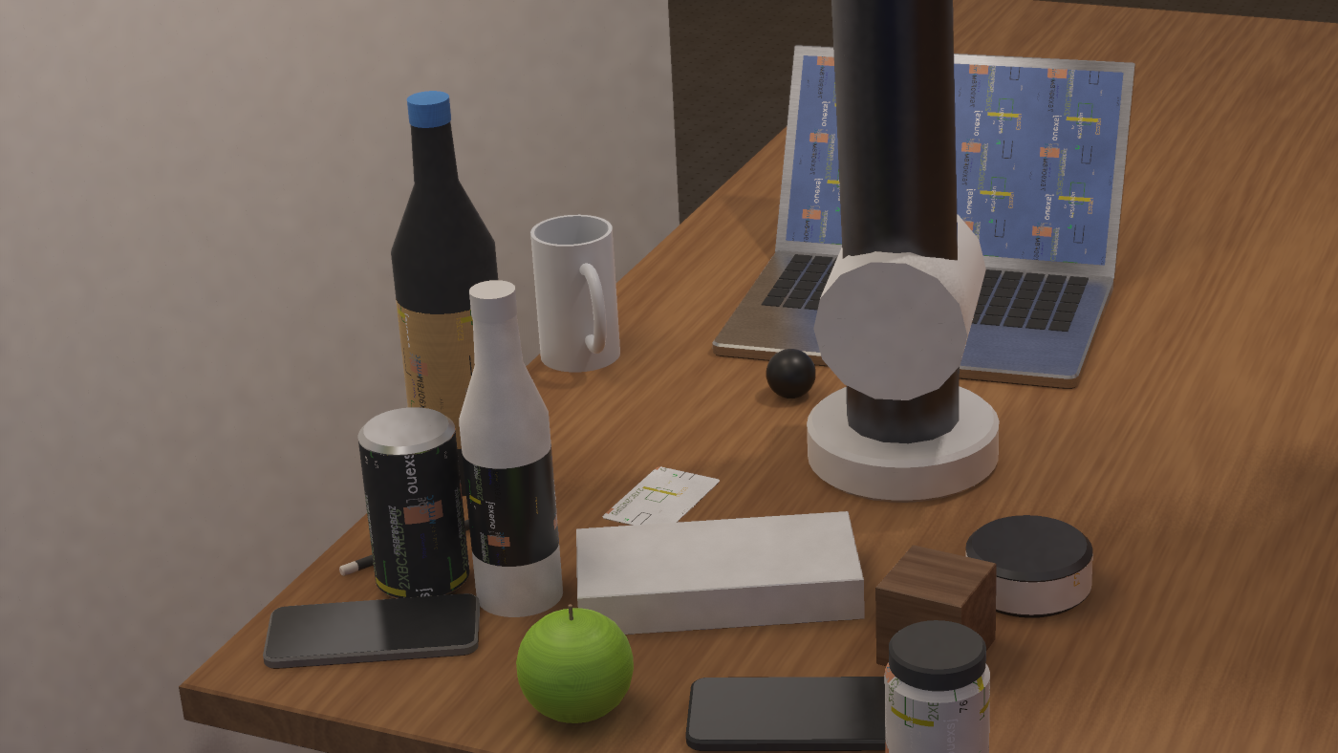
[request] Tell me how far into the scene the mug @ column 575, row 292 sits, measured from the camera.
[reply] 6.2 feet.
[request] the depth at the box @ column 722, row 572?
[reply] 5.1 feet.
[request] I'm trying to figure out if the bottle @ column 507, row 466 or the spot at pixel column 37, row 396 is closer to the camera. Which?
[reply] The bottle @ column 507, row 466.
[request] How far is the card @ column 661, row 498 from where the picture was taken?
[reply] 5.7 feet.
